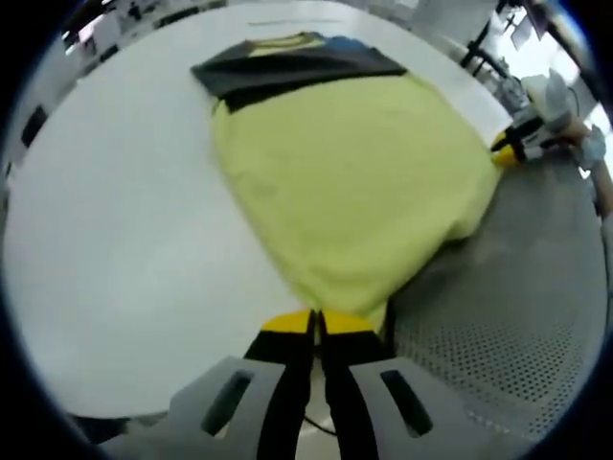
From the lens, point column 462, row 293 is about 14.4 cm away.
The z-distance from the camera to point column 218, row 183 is 14.2 cm.
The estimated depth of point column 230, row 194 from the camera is 14.0 cm.
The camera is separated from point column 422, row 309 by 13.6 cm.
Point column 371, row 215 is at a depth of 14.7 cm.
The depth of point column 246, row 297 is 11.9 cm.
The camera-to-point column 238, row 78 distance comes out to 18.3 cm.
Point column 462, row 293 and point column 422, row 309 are 5.1 cm apart.
